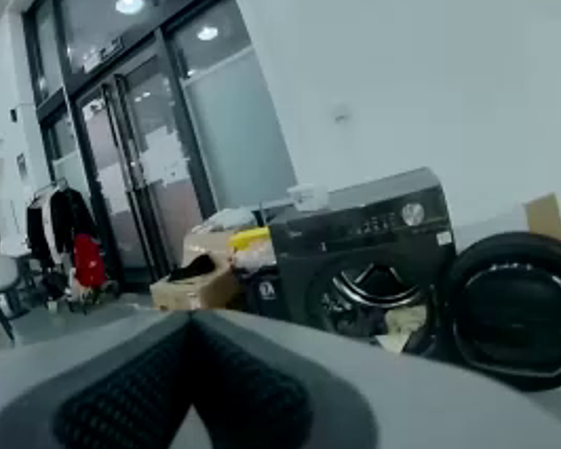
Which is at less depth: the surface at (357,317) or the surface at (125,133)? The surface at (357,317)
Do you have the machine in sight? Write 1 for yes and 0 for no. 1
